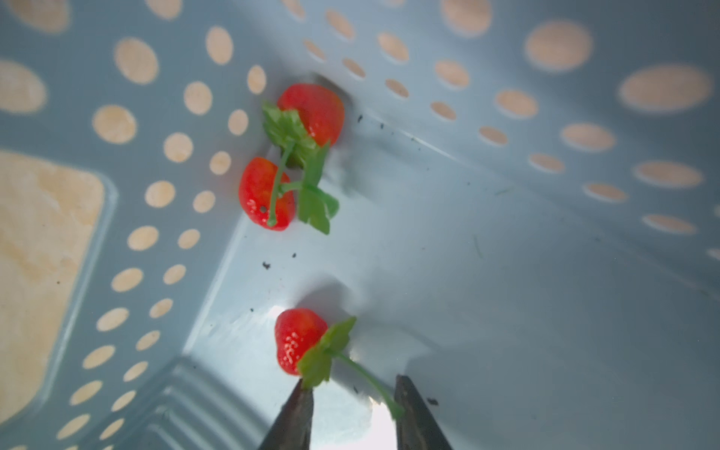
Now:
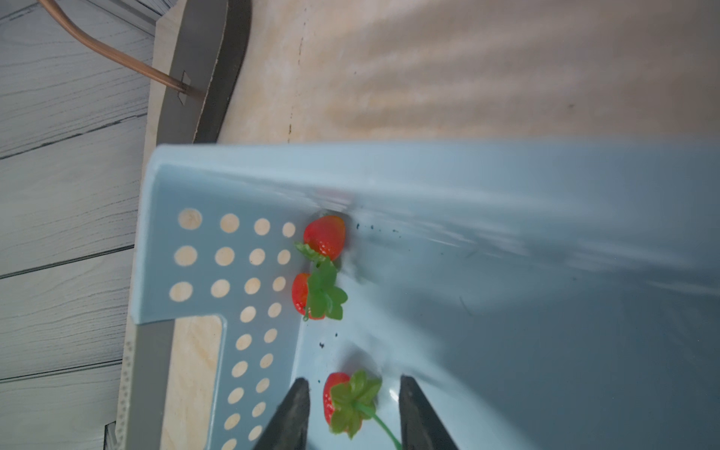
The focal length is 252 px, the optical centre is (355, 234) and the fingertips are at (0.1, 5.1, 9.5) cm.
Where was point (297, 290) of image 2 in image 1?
[255, 180]
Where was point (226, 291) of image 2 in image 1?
[127, 137]
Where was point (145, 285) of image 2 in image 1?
out of view
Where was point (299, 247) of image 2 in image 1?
[272, 113]
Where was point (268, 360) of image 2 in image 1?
[177, 273]
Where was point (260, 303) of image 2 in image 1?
[184, 183]
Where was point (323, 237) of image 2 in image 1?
[316, 111]
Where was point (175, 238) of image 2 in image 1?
out of view
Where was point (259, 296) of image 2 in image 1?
[185, 170]
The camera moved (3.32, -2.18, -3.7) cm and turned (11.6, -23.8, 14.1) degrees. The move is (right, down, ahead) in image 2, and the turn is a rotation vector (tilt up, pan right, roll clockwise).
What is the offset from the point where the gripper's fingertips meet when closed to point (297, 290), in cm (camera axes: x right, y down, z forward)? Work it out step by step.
Match in image 1: (255, 180)
Lens distortion: small
With the camera's turn undone = (255, 180) rotated by (-11.6, 23.8, -14.1) degrees = (361, 245)
Shift in x = 361 - 297 = 64 px
Pixels from centre = 361 - 355 = 6 px
Depth = (focal length * move right - pixels from centre * move ahead) / shift = (252 * 3.32 - 6 * (-3.7)) / 64 = (836.64 - (-22.2)) / 64 = 858.84 / 64 = 13.4 cm
Right of the camera: about -3.1 cm
Down from the camera: about 2.8 cm
From the fingertips = (right, down, depth) - fingertips = (-3.1, 2.8, 13.4) - (0.1, 5.1, 9.5) = (-3.2, -2.3, 3.9) cm
Between the fingers? no
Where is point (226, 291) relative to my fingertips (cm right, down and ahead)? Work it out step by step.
Match in image 1: (127, 137)
Lens distortion: small, but non-square pixels can throw off triangulation
Estimated depth: about 11.8 cm
Right of the camera: about -6.1 cm
Down from the camera: about 2.5 cm
From the fingertips = (right, down, depth) - fingertips = (-6.1, 2.5, 11.8) - (0.1, 5.1, 9.5) = (-6.2, -2.6, 2.3) cm
Between the fingers? no
